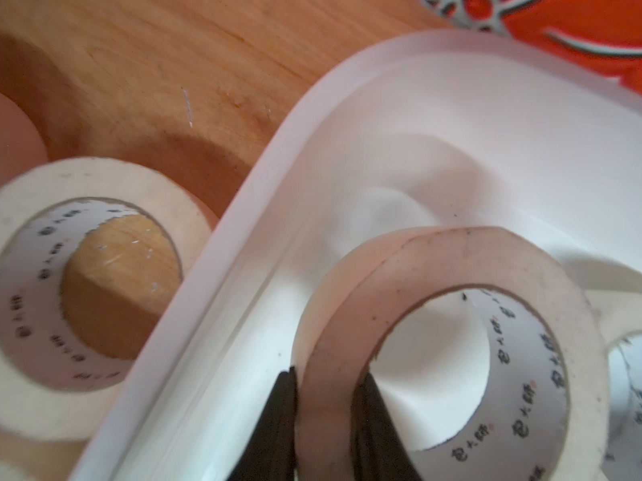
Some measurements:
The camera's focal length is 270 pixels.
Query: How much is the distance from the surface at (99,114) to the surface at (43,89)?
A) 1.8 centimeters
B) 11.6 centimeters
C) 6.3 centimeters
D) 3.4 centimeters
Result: D
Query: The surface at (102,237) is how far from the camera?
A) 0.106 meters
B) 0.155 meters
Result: B
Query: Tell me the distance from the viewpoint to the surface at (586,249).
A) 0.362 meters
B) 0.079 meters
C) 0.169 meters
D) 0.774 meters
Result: C
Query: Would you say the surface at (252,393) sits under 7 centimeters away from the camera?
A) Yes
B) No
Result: B
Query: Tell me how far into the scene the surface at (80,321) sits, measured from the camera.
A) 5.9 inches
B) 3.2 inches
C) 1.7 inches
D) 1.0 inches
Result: A
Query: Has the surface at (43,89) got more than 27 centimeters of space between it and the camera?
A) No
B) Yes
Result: A
